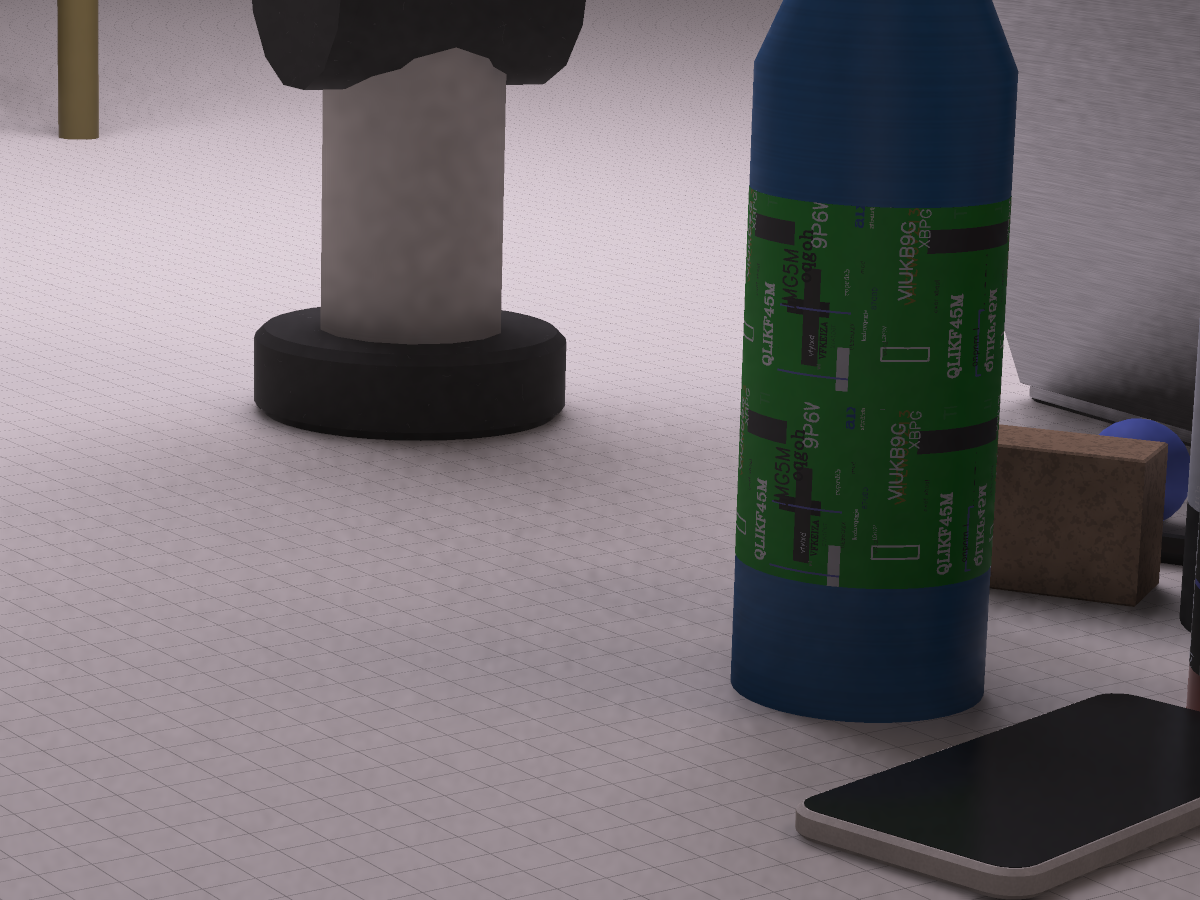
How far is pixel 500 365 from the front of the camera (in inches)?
50.53

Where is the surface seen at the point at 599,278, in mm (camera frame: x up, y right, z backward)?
(91, 0, -1688)

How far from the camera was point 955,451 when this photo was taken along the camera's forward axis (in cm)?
91.4

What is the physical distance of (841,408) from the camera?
2.970ft

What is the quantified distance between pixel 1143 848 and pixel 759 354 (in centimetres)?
19.0

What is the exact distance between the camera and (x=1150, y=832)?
0.819 metres

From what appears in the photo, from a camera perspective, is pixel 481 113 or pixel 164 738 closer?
pixel 164 738

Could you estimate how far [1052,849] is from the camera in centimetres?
79.5

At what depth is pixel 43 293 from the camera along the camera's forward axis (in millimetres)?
1595

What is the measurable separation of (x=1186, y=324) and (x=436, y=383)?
0.300m

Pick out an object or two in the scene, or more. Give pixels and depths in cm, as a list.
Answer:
- phone [1025, 799]: 83.3 cm

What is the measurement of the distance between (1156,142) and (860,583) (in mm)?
378

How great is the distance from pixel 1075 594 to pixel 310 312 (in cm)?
42.3

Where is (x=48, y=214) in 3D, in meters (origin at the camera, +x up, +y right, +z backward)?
(0.137, -0.321, -1.858)

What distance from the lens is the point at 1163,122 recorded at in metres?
1.219

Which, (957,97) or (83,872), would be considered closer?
(83,872)

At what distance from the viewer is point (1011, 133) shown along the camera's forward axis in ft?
2.990
